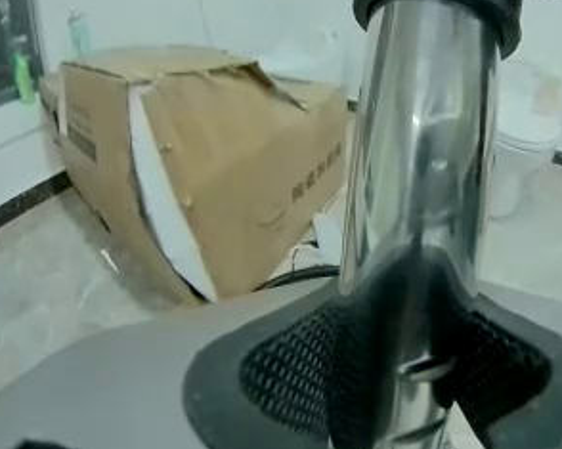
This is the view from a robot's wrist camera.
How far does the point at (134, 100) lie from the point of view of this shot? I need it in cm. I'd say 47.5 cm.
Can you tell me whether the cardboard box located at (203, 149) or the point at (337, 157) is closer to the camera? The cardboard box located at (203, 149), by the look of it.
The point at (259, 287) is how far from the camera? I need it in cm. The depth is 94.8 cm.
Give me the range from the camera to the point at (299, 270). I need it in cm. It's 96.3 cm away.
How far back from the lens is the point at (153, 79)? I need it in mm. 483 mm.
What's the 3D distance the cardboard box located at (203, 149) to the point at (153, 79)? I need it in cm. 16.7 cm or so.
